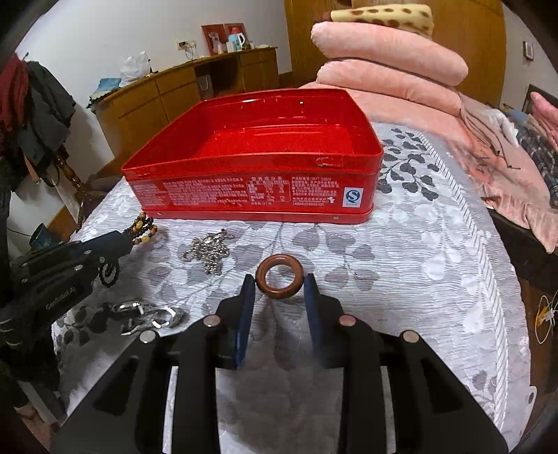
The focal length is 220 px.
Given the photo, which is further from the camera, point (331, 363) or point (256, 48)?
point (256, 48)

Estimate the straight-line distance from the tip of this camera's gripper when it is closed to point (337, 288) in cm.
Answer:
4.2

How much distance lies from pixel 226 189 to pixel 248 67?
235.2 cm

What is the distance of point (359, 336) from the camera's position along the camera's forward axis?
0.064 m

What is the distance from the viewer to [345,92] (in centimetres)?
26.4

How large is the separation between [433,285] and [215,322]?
0.153 meters

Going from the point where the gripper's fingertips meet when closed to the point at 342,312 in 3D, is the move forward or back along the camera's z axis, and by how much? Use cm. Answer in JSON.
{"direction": "back", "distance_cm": 4.8}

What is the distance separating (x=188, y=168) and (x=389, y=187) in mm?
199

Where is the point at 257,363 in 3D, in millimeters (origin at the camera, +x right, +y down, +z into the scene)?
(-14, 83, 114)

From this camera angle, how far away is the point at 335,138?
0.292m

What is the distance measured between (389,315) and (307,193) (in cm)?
10.8

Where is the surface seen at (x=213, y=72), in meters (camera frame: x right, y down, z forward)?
(-0.651, -1.539, 1.621)

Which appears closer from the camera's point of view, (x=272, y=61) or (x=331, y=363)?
(x=331, y=363)

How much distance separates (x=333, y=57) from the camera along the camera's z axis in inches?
26.09

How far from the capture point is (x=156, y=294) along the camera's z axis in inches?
5.91

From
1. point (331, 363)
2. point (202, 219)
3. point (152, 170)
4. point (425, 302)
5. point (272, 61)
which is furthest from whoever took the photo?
point (272, 61)

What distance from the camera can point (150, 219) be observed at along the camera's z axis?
0.174m

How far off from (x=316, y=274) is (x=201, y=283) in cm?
8.9

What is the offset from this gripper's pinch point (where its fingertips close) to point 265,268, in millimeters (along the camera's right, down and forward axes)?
(-10, -13, -2)

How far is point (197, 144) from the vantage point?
313 millimetres

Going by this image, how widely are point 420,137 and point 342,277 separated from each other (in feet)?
1.044

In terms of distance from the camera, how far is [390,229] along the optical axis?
171 mm

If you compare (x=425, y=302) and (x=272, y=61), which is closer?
(x=425, y=302)

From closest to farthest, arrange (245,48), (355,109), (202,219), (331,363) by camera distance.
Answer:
1. (331,363)
2. (202,219)
3. (355,109)
4. (245,48)

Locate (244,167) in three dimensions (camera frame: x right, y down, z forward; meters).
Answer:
(-0.026, -0.045, 0.152)

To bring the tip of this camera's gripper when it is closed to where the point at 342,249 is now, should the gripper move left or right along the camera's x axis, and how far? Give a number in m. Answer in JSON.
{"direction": "right", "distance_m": 0.049}

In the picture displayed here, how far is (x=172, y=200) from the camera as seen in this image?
18.7cm
